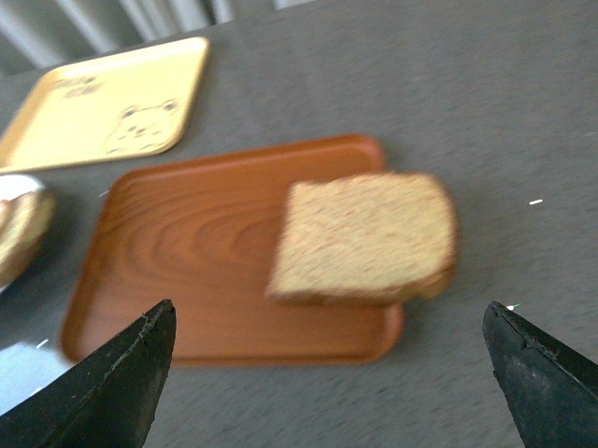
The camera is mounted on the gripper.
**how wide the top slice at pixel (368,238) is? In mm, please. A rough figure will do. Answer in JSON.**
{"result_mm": 140}

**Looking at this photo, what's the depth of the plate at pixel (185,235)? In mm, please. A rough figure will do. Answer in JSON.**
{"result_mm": 372}

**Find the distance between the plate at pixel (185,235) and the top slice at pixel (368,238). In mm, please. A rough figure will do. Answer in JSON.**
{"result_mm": 187}

